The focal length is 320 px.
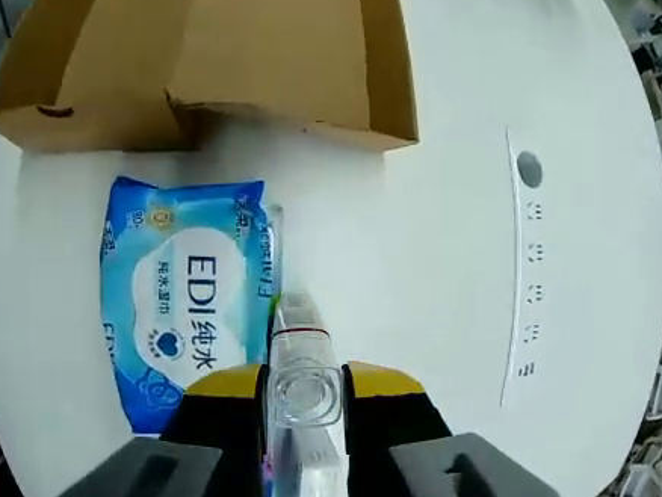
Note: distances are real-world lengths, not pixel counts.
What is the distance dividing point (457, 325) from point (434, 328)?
24 mm

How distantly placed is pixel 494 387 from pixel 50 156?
1.544ft

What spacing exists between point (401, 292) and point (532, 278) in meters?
0.156

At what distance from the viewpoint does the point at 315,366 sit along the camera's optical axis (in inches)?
4.37

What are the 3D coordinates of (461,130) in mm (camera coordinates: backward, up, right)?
(-266, 107, 124)

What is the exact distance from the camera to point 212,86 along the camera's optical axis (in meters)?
0.148

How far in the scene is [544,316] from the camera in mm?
285

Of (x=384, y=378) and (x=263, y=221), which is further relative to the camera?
(x=263, y=221)

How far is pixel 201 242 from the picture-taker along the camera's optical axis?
183 millimetres

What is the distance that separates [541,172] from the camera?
0.288 m

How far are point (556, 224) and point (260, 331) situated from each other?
32.2cm

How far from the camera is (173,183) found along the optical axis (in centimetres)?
21.4

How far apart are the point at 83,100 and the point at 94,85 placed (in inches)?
0.65

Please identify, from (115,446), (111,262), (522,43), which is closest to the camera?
(111,262)

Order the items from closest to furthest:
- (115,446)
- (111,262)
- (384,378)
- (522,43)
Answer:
(384,378), (111,262), (115,446), (522,43)

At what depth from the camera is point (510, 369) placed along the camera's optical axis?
0.275 metres

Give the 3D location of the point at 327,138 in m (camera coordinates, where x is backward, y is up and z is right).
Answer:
(-0.238, 0.086, -0.002)

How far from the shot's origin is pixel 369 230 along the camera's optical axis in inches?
9.61

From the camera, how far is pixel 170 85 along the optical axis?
0.426 feet

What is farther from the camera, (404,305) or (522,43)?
(522,43)

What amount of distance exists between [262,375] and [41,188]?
25.6 cm

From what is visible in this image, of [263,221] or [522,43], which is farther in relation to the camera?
[522,43]

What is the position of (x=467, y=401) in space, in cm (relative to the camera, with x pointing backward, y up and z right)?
(-26.4, -14.9, 13.4)
